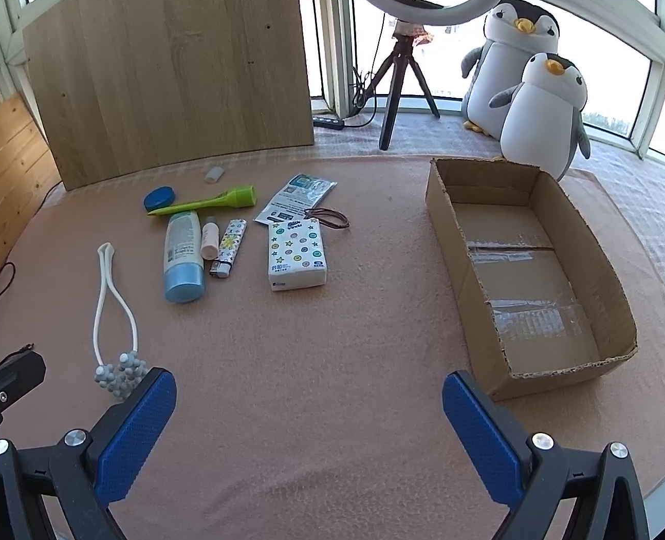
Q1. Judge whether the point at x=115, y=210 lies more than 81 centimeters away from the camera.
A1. no

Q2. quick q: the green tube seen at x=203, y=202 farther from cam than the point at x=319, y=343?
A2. yes

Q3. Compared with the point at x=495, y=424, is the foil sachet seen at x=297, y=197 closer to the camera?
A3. no

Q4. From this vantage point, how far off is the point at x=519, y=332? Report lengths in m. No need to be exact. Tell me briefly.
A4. The point at x=519, y=332 has a depth from the camera of 0.26 meters.

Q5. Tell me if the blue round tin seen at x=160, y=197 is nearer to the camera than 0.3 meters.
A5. no

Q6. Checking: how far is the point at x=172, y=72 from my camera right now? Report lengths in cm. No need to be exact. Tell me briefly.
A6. The distance between the lens and the point at x=172, y=72 is 39 centimeters.

